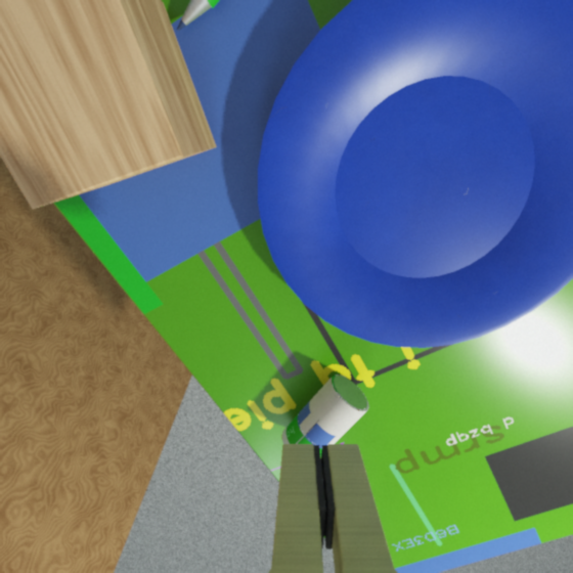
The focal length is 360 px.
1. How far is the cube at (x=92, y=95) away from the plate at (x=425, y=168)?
Around 5.2 in.
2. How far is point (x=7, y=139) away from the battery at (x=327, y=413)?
Around 7.0 in.
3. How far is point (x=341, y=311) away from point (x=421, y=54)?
Around 4.4 in.
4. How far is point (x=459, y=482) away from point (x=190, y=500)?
Around 68.2 in.
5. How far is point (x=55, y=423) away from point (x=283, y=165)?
Around 20.8 in.
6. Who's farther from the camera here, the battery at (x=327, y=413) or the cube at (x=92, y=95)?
The battery.
